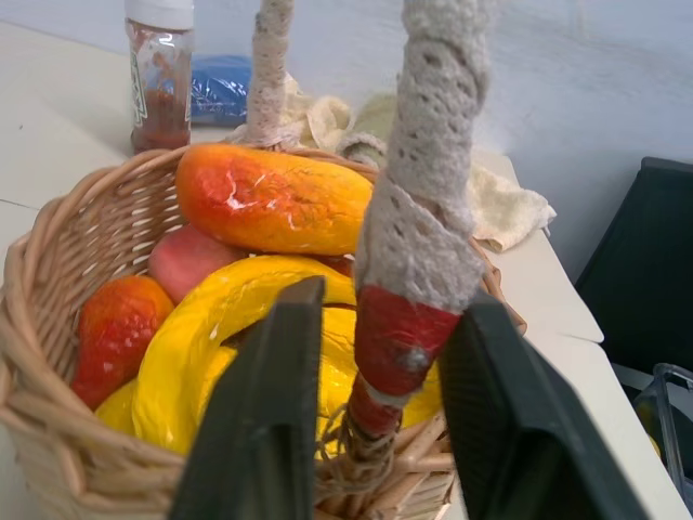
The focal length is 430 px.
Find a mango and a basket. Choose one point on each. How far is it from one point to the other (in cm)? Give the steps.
Mango: pixel (253, 199), depth ≈ 20.1 cm
Basket: pixel (88, 471), depth ≈ 10.6 cm
Difference across the image ≈ 8.4 cm
Depth difference = 20.1 - 10.6 = 9.5 cm
Straight-line distance = √(difference across the image² + depth difference²) = √(8.4² + 9.5²) = 12.7 cm
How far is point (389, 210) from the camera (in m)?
0.068
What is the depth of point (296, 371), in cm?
6.2
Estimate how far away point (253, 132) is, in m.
0.232
